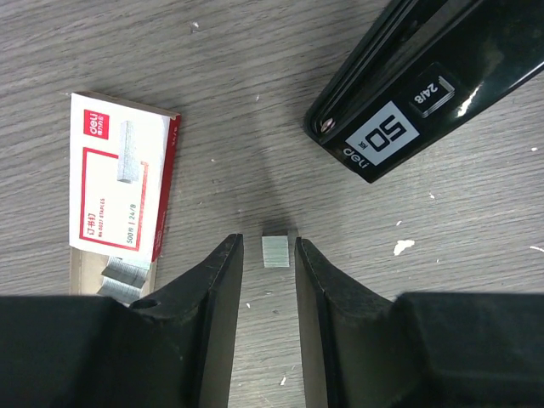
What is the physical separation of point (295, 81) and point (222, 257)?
7.5cm

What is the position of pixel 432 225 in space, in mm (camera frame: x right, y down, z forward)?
(74, 9, 154)

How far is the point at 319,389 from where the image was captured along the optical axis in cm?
7.9

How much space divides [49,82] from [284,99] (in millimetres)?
97

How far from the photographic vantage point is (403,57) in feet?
0.287

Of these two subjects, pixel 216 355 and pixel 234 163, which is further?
pixel 234 163

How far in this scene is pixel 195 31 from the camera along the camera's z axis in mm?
127

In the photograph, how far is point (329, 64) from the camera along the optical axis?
13.0cm

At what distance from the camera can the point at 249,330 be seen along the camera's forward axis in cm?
18.0

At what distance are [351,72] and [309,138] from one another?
30 mm

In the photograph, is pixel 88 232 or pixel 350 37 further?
pixel 88 232

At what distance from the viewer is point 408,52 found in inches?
3.40

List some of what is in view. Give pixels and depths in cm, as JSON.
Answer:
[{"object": "black stapler", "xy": [408, 85], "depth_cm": 8.6}]

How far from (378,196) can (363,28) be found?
6.9 cm

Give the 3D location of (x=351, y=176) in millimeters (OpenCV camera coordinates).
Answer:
(35, -13, 147)

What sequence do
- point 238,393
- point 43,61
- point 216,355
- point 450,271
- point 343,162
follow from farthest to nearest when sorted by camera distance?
point 238,393 > point 450,271 > point 43,61 > point 343,162 > point 216,355

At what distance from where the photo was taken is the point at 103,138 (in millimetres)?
131

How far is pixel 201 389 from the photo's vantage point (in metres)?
0.073
